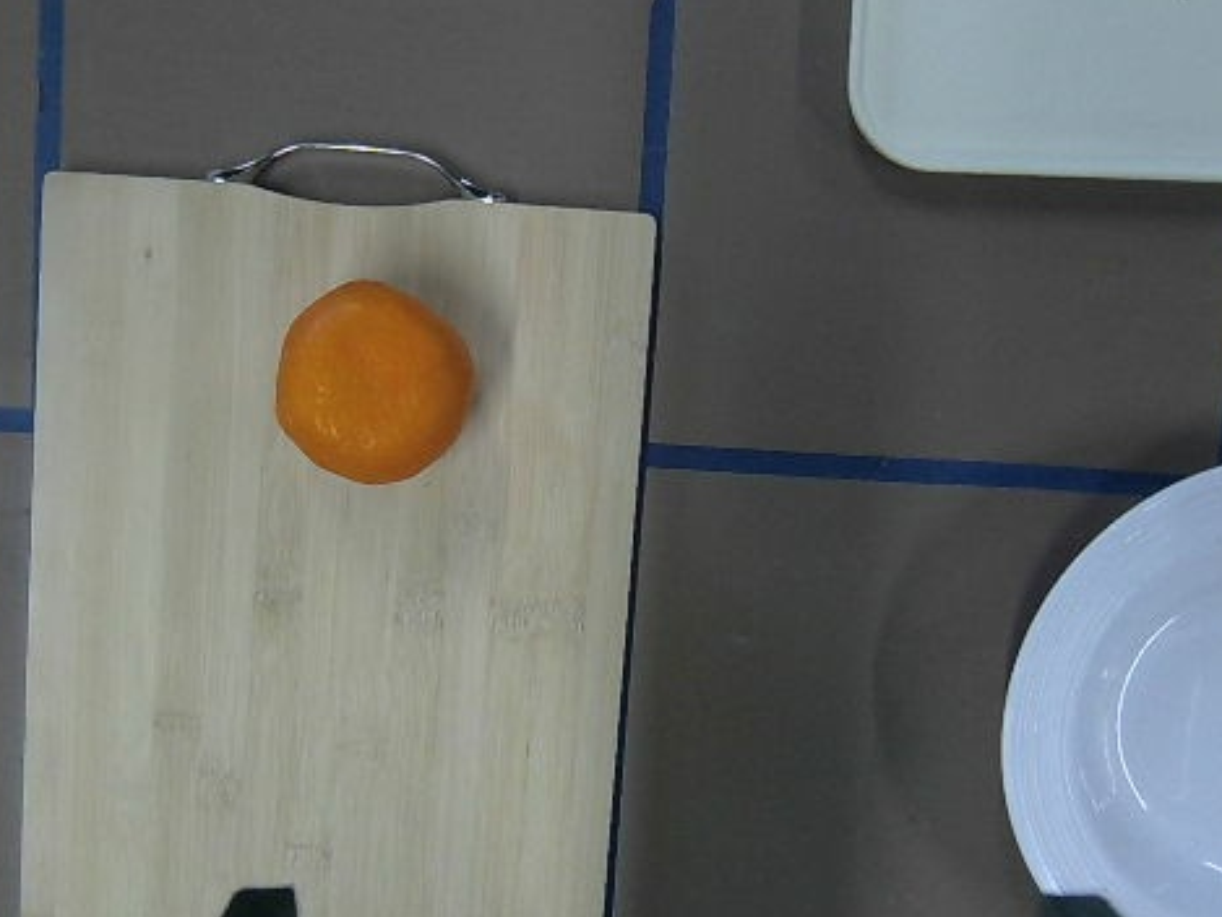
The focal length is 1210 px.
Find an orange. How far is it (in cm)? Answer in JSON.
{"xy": [373, 381], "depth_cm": 42.1}
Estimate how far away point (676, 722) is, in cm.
50.4
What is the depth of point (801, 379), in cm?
48.9
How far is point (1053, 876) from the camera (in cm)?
48.0
